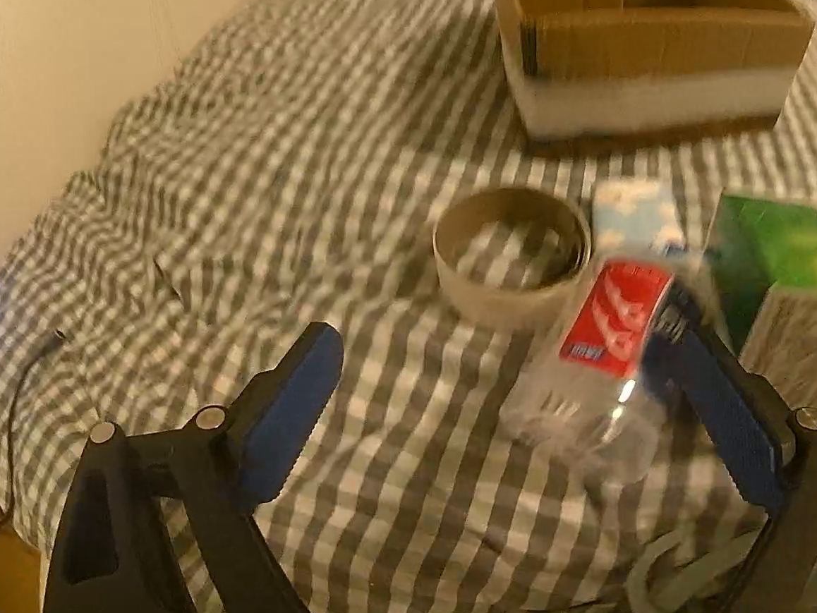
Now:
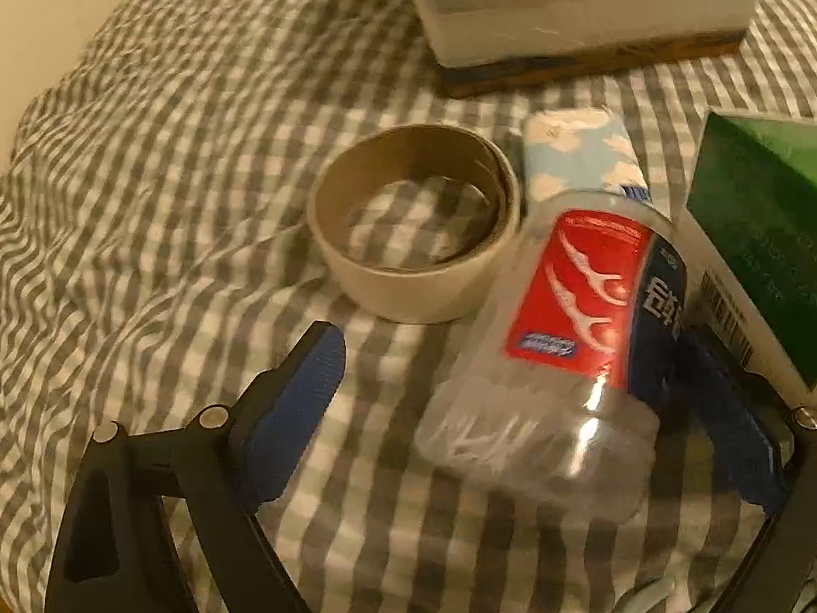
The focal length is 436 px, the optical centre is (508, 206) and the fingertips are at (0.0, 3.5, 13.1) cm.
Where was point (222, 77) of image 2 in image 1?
[332, 117]
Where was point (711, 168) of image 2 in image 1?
[719, 234]
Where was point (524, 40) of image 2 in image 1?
[597, 121]
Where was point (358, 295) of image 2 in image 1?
[463, 309]
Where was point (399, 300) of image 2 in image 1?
[495, 314]
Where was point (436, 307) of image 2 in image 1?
[522, 322]
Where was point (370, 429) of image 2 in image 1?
[468, 407]
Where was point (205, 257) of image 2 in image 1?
[324, 269]
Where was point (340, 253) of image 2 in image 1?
[452, 277]
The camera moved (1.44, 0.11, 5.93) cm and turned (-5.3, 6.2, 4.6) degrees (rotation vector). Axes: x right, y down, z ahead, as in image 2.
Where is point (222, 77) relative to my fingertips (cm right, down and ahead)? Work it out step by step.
Match in image 1: (332, 117)
Lens distortion: too large to triangulate
Depth ≈ 25.1 cm
Right of the camera ≈ -20.3 cm
Down from the camera ≈ -9.2 cm
From the fingertips = (right, down, depth) - fingertips = (-20.3, -9.2, 25.1) - (0.0, 3.5, 13.1) = (-20.3, -12.7, 12.0) cm
Between the fingers? no
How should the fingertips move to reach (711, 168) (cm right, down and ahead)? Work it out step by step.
Match in image 1: (719, 234)
Lens distortion: too large to triangulate
Depth ≈ 11.6 cm
Right of the camera ≈ 5.9 cm
Down from the camera ≈ -1.1 cm
From the fingertips = (right, down, depth) - fingertips = (5.9, -1.1, 11.6) - (0.0, 3.5, 13.1) = (5.9, -4.6, -1.5) cm
Between the fingers? no
